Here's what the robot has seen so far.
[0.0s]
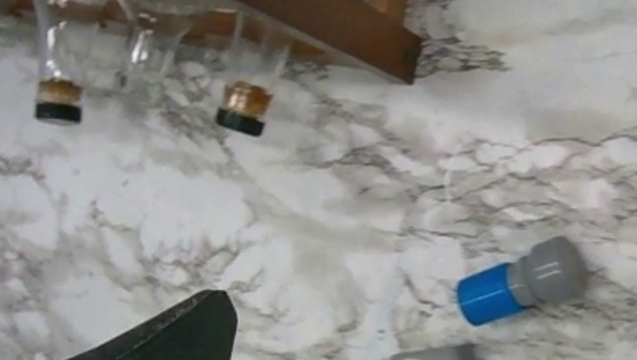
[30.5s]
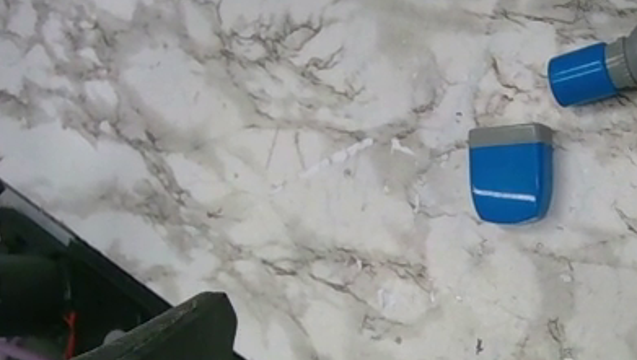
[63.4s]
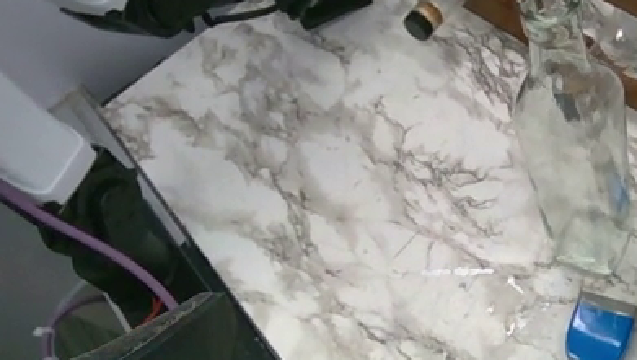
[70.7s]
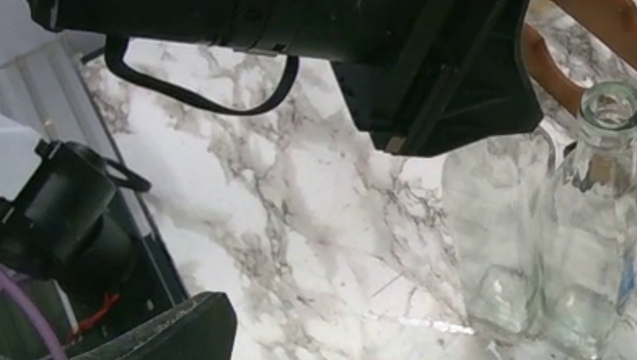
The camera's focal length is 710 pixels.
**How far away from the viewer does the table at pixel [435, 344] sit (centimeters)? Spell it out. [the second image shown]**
Forty-one centimetres.

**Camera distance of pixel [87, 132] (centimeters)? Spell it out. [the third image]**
Eighty-two centimetres.

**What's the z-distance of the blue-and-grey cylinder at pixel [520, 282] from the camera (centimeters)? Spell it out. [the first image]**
Thirty-four centimetres.

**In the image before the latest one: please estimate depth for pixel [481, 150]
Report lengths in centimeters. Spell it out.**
Sixty-one centimetres.

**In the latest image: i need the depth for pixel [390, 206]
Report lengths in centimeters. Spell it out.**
Sixty centimetres.

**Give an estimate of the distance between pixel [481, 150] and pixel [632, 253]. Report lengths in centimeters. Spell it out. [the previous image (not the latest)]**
Sixteen centimetres.

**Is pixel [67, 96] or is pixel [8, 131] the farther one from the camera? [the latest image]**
Pixel [67, 96].

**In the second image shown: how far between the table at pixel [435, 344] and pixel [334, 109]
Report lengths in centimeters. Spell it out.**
Sixteen centimetres.

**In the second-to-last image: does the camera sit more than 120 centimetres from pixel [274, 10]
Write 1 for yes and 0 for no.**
0

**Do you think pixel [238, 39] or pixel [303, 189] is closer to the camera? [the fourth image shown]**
Pixel [238, 39].

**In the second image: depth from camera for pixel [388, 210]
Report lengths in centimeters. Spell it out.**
Forty-three centimetres.

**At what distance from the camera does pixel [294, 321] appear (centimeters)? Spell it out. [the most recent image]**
Fifty-six centimetres.

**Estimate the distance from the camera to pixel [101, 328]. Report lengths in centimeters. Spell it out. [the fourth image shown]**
Sixty centimetres.

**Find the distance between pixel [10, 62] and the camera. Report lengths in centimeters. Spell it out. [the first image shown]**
Sixty-six centimetres.

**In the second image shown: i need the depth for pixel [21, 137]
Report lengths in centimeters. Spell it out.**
Sixty-six centimetres.

